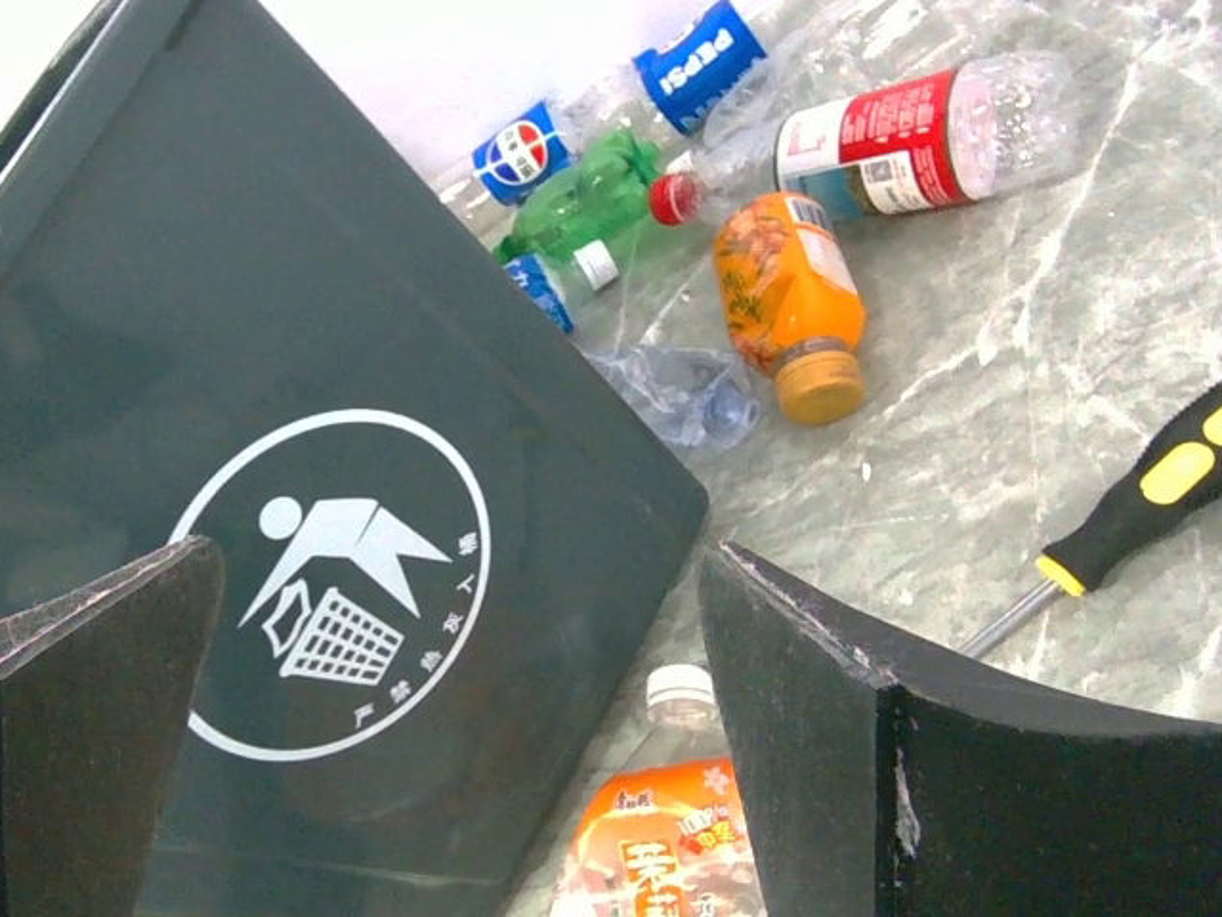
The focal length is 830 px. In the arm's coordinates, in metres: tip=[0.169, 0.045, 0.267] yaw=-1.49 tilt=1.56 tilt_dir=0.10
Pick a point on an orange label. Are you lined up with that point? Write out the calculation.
Orange label: pixel (657, 860)
Where the gripper would land if lowered vertically: (953, 840)
Gap right in the picture ≈ -0.095 m
Gap up in the picture ≈ 0.000 m
Picture right, in the arm's axes = (cos(yaw), sin(yaw)) = (cos(-1.49), sin(-1.49)) = (0.081, -0.997)
Picture up, in the arm's axes = (-sin(yaw), cos(yaw)) = (0.997, 0.081)
Move = gap right · picture right + gap up · picture up = -0.095 · (0.081, -0.997) + 0.000 · (0.997, 0.081) = (-0.008, 0.095) m
Goal = tip + move = (0.169, 0.045) + (-0.008, 0.095) = (0.161, 0.140) m
Distance to move = √((-0.008)² + 0.095²) = 0.095 m
Lined up (within 0.02 m)? 0.095 ≥ 0.02, so no
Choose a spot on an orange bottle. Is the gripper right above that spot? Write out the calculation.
Orange bottle: pixel (793, 306)
Where the gripper would land if lowered vertically: (953, 840)
Gap right in the picture ≈ 0.019 m, ignoring height (the point only appears left of the landing spot because of the viewpoint)
Gap up in the picture ≈ 0.231 m
Picture right, in the arm's axes = (cos(yaw), sin(yaw)) = (cos(-1.49), sin(-1.49)) = (0.081, -0.997)
Picture up, in the arm's axes = (-sin(yaw), cos(yaw)) = (0.997, 0.081)
Move = gap right · picture right + gap up · picture up = 0.019 · (0.081, -0.997) + 0.231 · (0.997, 0.081) = (0.232, 0.000) m
Goal = tip + move = (0.169, 0.045) + (0.232, 0.000) = (0.401, 0.045) m
Distance to move = √(0.232² + 0.000²) = 0.232 m
Lined up (within 0.02 m)? 0.232 ≥ 0.02, so no
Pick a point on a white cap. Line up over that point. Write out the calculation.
White cap: pixel (680, 682)
Where the gripper would land if lowered vertically: (953, 840)
Gap right in the picture ≈ -0.086 m
Gap up in the picture ≈ 0.077 m
Picture right, in the arm's axes = (cos(yaw), sin(yaw)) = (cos(-1.49), sin(-1.49)) = (0.081, -0.997)
Picture up, in the arm's axes = (-sin(yaw), cos(yaw)) = (0.997, 0.081)
Move = gap right · picture right + gap up · picture up = -0.086 · (0.081, -0.997) + 0.077 · (0.997, 0.081) = (0.070, 0.092) m
Goal = tip + move = (0.169, 0.045) + (0.070, 0.092) = (0.239, 0.137) m
Distance to move = √(0.070² + 0.092²) = 0.116 m
Lined up before the move (within 0.02 m)? 0.116 ≥ 0.02, so no
